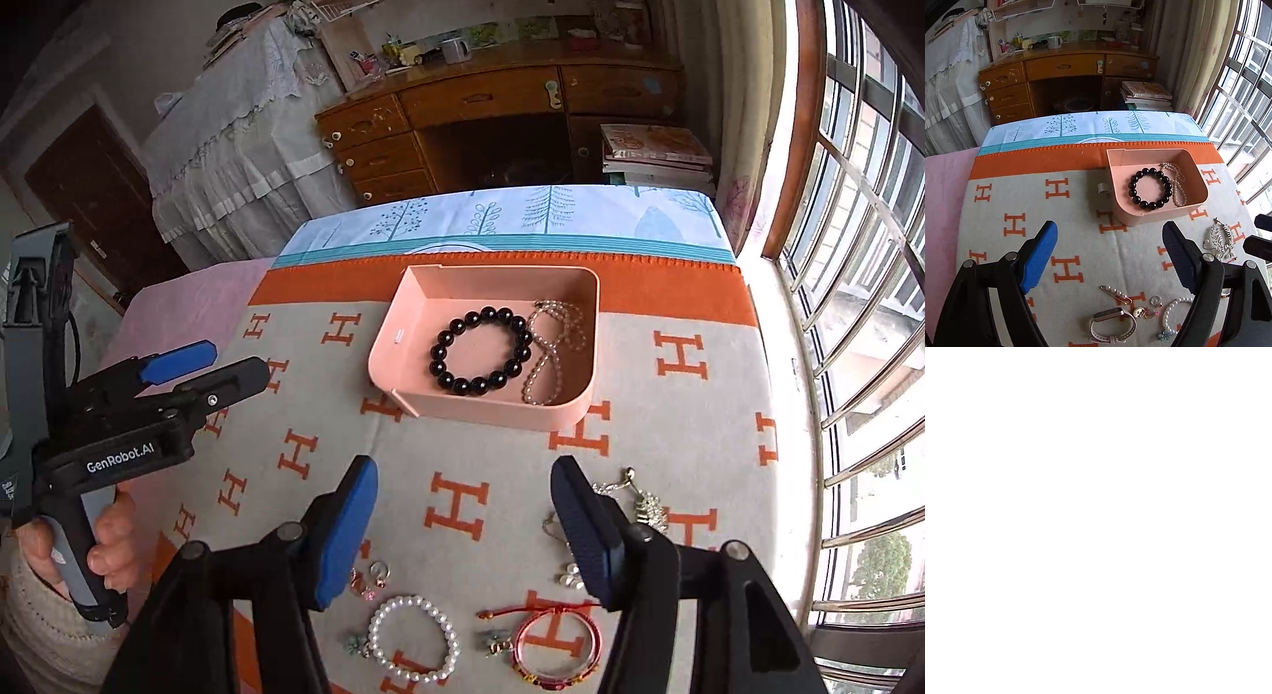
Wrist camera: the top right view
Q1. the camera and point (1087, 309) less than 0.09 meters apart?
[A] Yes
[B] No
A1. B

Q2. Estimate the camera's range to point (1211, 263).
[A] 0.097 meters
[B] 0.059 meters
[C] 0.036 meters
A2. B

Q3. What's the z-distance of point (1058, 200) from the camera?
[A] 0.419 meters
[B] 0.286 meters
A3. B

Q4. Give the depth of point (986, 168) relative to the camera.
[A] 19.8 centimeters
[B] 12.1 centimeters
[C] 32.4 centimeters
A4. C

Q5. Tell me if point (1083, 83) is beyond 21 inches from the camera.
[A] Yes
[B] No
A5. A

